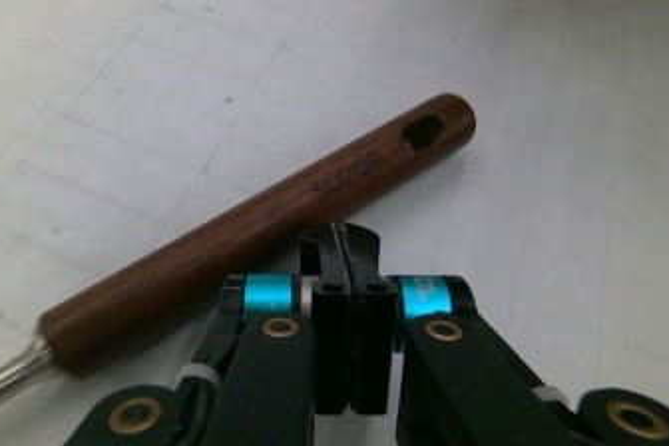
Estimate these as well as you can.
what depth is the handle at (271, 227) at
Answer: ~10.4 cm
